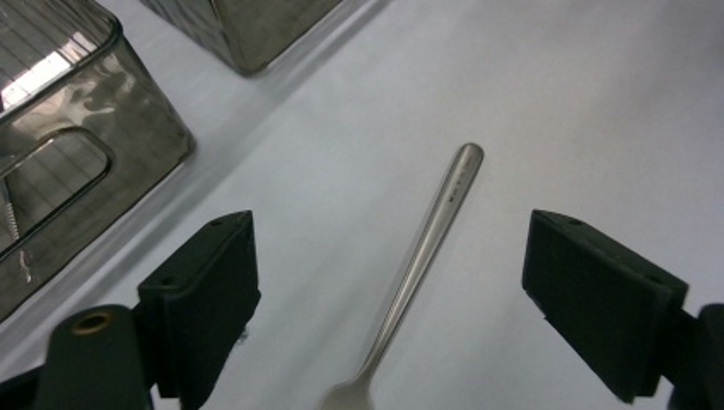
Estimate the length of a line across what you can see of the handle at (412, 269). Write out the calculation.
Physical size ≈ 12.7 cm
Edge pixels: (360, 374), (475, 145)
Size in the image = √((475 - 360)² + (374 - 145)²) = 256 px
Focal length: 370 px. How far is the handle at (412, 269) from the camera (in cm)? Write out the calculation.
Depth = focal length × physical size / size in the image = 370 × 12.7 / 256 = 18.4 cm
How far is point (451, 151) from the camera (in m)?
0.198
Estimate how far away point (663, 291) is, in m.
0.062
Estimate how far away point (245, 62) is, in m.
0.200
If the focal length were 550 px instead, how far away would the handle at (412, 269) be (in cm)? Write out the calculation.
Depth = focal length × physical size / size in the image = 550 × 12.7 / 256 = 27.3 cm
